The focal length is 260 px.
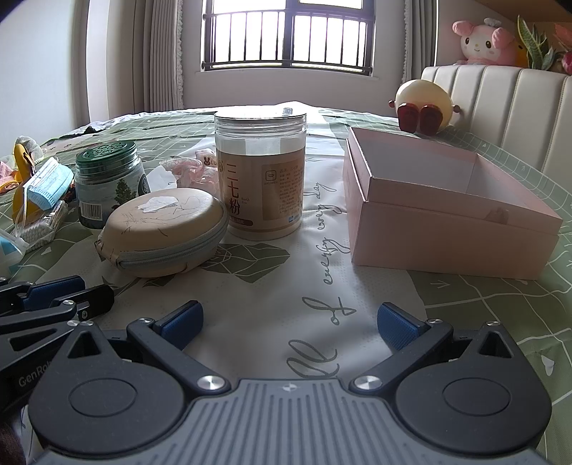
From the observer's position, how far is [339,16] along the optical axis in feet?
5.184

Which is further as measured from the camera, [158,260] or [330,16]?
[330,16]

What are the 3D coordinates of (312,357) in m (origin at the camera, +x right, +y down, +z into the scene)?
(0.011, 0.058, 0.123)

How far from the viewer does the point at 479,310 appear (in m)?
0.144

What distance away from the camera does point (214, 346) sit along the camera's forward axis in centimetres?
12.7

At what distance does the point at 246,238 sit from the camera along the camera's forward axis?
215 millimetres

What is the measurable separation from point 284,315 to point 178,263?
0.074 metres

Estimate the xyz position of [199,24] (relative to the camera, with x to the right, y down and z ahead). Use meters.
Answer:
(-0.757, -1.799, 1.565)

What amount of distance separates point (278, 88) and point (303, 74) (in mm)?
236

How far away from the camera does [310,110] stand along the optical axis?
1.014 metres

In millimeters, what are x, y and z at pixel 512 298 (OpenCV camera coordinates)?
(171, 45, 150)

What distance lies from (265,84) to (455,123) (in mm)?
1595

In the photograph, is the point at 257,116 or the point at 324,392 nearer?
the point at 324,392

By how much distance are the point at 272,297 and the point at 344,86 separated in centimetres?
217.0

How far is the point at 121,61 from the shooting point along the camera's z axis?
4.887 feet

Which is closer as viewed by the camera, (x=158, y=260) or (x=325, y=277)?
(x=158, y=260)

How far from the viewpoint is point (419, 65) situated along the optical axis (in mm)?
1538

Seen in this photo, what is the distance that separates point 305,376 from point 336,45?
2348mm

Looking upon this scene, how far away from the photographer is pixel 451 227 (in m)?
0.164

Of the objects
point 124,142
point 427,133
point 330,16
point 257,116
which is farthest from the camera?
point 330,16

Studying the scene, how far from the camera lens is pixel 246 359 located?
12.2 centimetres

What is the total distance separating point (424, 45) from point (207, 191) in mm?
2173

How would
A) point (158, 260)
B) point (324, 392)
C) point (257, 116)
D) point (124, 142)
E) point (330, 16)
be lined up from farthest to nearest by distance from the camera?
point (330, 16)
point (124, 142)
point (257, 116)
point (158, 260)
point (324, 392)
